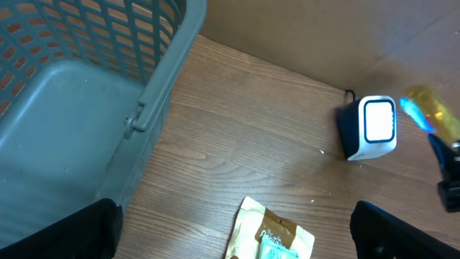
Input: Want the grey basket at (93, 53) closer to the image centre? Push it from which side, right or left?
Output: left
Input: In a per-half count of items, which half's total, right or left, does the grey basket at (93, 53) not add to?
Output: right
